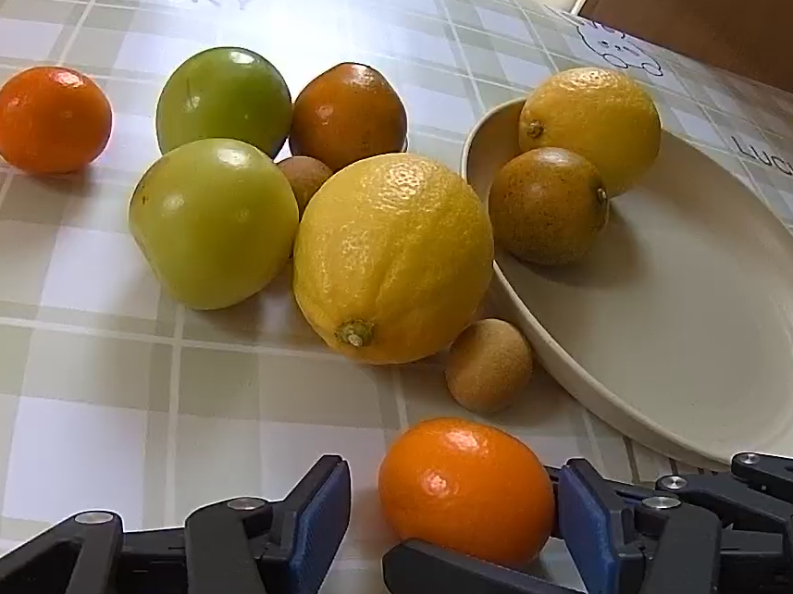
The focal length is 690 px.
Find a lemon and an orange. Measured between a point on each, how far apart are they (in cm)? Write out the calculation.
Lemon: at (395, 250), depth ~ 16.9 cm
Orange: at (50, 120), depth ~ 17.9 cm
Gap across the image ~ 11.6 cm
Depth gap = 17.9 - 16.9 = 1.0 cm
Straight-line distance = sqrt(gap across the image**2 + depth gap**2) = sqrt(11.6**2 + 1.0**2) = 11.6 cm
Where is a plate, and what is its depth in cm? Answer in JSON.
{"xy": [698, 329], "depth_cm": 27.3}
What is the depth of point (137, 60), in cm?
25.1
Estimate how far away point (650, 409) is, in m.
0.233
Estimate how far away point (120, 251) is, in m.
0.192
